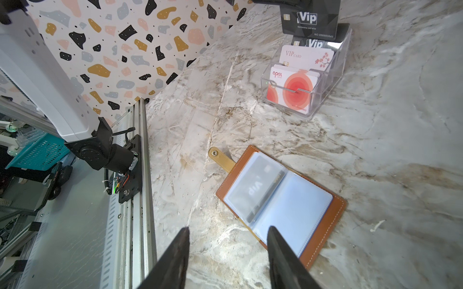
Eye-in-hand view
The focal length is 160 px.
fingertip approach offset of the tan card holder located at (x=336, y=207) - 0.077 m
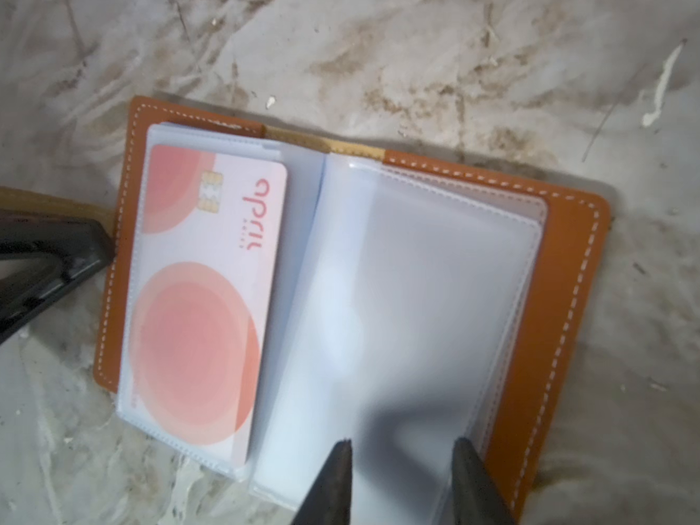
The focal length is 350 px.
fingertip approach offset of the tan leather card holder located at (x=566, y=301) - 0.011 m
